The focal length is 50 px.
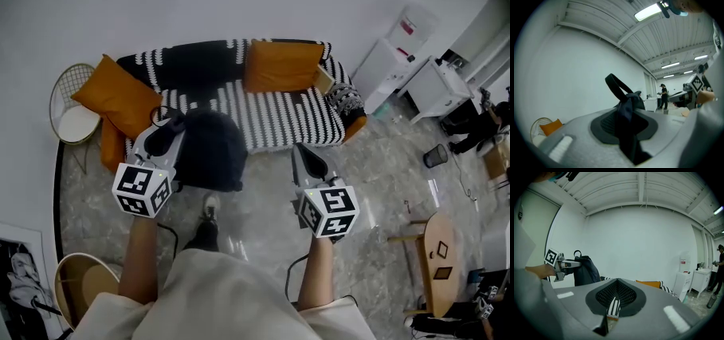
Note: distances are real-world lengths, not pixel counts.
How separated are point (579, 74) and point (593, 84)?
40.1 cm

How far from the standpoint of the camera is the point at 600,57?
1.333 m

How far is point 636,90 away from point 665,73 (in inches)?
183.95

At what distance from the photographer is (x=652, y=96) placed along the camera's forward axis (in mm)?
3942

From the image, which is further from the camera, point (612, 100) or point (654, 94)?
point (654, 94)

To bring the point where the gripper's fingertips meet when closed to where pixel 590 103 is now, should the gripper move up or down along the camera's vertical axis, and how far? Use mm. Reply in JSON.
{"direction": "down", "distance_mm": 416}

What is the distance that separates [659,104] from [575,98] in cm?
470.9

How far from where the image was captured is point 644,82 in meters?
3.181

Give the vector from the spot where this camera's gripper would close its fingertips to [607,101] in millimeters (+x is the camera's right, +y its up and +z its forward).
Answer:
(-350, -431, 1208)

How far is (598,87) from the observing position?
1208 mm

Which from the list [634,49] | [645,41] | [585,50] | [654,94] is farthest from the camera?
[654,94]

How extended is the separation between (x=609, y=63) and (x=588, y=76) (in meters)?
0.794

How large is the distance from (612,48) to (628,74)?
50.13 inches

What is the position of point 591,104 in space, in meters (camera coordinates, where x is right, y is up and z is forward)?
(-0.671, -0.496, 1.028)

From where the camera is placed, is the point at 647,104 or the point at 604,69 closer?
the point at 604,69

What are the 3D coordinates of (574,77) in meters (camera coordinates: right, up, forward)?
(-0.984, 0.145, 0.857)

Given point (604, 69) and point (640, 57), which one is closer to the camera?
point (604, 69)

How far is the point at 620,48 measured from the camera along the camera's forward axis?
173.4 centimetres

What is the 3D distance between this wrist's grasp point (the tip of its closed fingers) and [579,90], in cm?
119.2

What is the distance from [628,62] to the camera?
222.6 cm

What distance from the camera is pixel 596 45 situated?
4.129 feet

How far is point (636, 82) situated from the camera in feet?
7.999

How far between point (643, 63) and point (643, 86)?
1483 mm

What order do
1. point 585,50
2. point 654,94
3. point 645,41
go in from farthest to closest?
point 654,94 → point 645,41 → point 585,50

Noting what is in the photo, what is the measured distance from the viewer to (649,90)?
13.577ft

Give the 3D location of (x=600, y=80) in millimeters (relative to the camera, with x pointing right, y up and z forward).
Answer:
(-512, 99, 1271)

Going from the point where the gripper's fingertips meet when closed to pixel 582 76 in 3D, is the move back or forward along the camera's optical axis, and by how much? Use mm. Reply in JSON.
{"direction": "forward", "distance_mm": 868}
